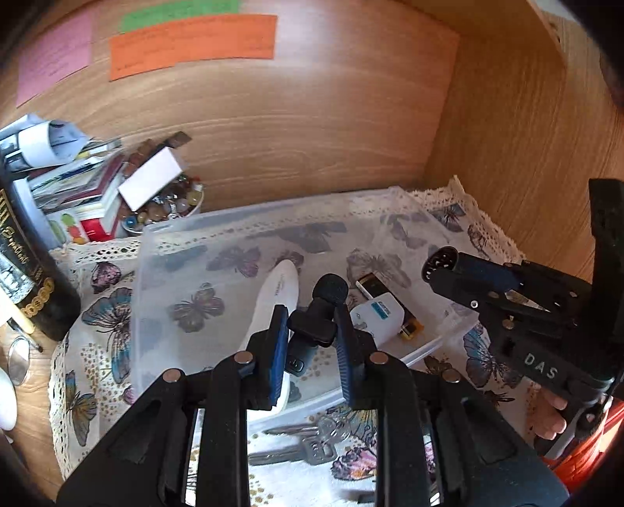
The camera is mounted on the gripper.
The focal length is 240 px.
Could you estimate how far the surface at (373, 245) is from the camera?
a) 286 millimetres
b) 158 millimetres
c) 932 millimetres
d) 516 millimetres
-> a)
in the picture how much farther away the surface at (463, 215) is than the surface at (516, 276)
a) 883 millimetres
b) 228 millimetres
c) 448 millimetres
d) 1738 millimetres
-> b)
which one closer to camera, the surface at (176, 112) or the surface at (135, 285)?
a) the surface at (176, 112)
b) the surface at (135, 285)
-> b)
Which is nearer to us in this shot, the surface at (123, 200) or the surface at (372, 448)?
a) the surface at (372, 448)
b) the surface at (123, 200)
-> a)
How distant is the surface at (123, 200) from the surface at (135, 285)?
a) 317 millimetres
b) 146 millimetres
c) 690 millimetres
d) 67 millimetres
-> b)
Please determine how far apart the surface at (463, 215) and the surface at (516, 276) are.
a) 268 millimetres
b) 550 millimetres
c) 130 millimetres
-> a)
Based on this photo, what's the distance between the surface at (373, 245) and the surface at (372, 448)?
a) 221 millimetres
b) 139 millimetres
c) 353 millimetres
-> a)
